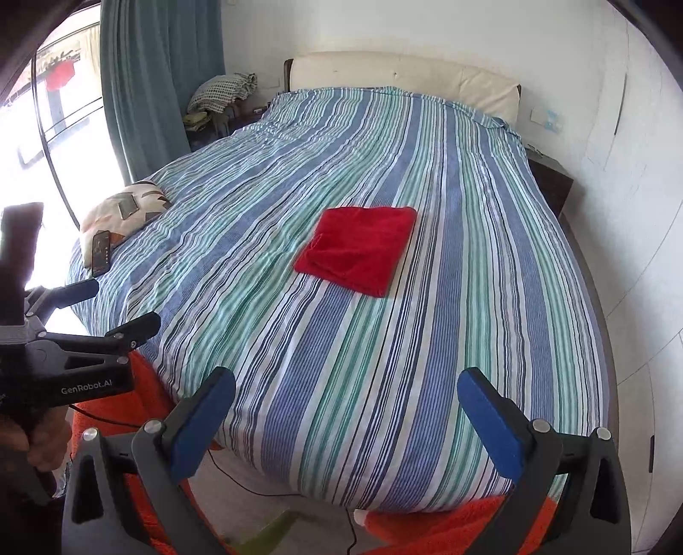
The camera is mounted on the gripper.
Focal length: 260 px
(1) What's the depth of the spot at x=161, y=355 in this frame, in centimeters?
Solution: roughly 40 cm
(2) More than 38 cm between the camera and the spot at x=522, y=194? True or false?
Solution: true
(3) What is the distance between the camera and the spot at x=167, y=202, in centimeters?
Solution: roughly 72 cm
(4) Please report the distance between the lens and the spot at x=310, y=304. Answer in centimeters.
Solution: roughly 46 cm
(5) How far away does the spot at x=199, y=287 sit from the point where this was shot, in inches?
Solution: roughly 19 in
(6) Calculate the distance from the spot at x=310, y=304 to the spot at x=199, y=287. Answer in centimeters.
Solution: roughly 25 cm
